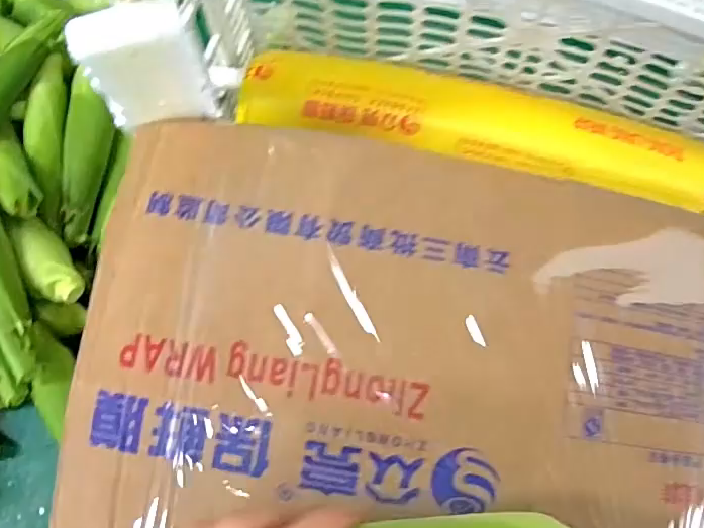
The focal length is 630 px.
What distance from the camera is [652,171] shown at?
47.9cm

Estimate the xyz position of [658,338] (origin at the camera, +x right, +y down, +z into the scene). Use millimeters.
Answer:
(202, 44, 375)

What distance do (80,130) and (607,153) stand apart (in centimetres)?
54.5

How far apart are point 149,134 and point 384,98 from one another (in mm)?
188

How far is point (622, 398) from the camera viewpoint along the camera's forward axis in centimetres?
36.2

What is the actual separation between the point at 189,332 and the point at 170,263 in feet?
0.151

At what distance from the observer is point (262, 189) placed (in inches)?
15.71

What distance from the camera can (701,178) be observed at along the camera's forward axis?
47.7 centimetres

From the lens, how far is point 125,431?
13.39 inches

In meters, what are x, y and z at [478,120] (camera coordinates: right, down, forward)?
(0.099, -0.119, 0.491)

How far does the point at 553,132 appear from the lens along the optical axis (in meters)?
0.486

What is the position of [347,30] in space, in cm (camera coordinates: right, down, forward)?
(-0.9, -20.8, 52.5)

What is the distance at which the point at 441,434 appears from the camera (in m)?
0.351

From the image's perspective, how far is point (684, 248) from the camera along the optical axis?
39.7 centimetres

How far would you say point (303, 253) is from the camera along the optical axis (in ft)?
1.268
